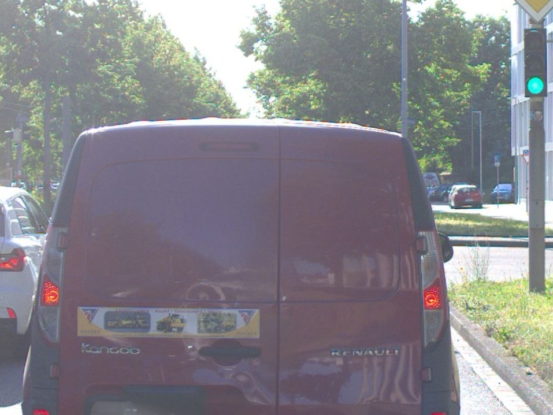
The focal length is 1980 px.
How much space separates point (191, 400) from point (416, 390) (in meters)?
0.86

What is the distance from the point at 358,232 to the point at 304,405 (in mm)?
689

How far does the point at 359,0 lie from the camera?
66.8 m

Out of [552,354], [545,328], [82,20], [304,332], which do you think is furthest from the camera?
[82,20]

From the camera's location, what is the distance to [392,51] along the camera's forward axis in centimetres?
6609

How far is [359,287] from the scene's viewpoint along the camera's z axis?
7.59 metres

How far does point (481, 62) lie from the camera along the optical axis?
68.7 metres

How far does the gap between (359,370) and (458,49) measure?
194 ft

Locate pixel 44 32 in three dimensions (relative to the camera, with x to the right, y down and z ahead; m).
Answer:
(-7.94, -5.97, 67.96)

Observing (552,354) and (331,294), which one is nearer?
(331,294)

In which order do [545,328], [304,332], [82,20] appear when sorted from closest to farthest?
[304,332]
[545,328]
[82,20]

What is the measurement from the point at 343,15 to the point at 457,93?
5078 mm

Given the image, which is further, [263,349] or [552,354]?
[552,354]

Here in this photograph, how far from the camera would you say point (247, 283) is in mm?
7569

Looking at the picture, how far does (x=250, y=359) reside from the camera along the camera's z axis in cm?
759

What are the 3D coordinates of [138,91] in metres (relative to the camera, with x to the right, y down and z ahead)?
(-5.52, -4.62, 79.63)

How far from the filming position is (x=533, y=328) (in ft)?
59.5

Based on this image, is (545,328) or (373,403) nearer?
(373,403)

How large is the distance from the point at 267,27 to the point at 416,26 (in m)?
6.22

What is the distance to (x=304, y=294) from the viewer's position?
7605mm

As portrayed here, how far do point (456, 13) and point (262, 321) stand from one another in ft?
196

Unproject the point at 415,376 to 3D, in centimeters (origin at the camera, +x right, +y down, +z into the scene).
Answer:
(53, 65, 761)

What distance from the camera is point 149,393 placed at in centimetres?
760
